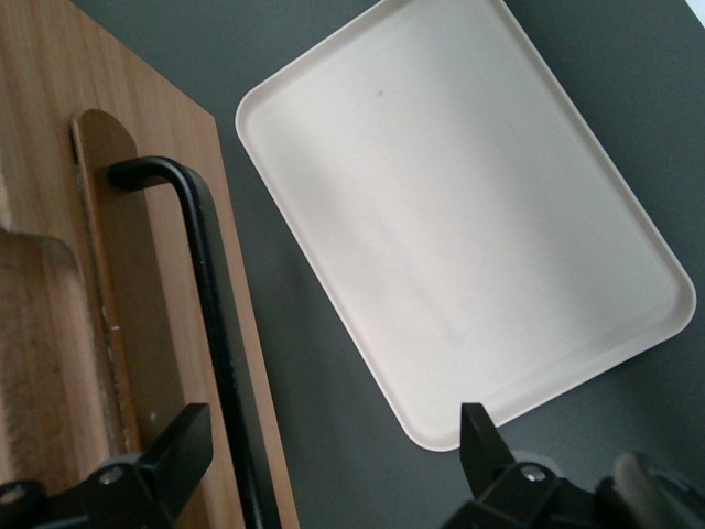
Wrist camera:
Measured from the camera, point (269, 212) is 16.4 inches away.
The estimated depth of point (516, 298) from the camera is 14.8 inches.
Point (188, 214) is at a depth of 6.3 inches.
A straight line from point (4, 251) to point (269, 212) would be 11.8 inches long.
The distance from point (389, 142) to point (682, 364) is 12.5 inches.
